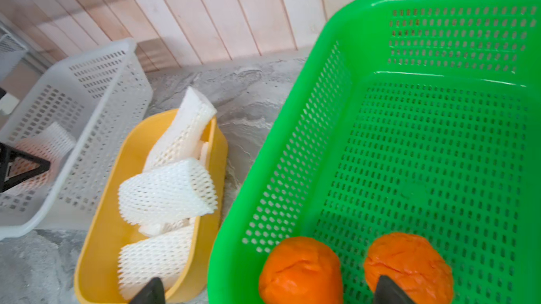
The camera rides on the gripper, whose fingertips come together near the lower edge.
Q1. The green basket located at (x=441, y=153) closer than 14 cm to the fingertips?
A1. no

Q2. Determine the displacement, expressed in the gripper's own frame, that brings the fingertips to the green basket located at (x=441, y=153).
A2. 18.2 cm to the right, then 5.2 cm down, then 19.1 cm forward

